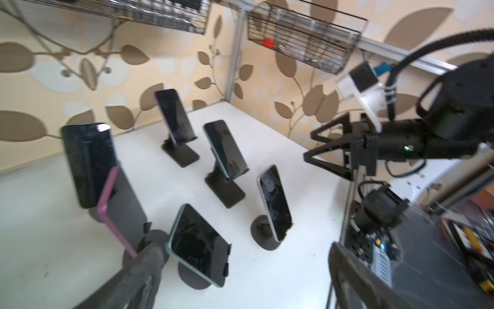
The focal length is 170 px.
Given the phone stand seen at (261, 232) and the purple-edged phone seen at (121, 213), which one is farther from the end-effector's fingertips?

The phone stand.

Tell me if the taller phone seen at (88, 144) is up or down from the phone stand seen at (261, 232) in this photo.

Up.

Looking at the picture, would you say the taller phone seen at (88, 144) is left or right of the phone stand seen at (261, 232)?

Left.

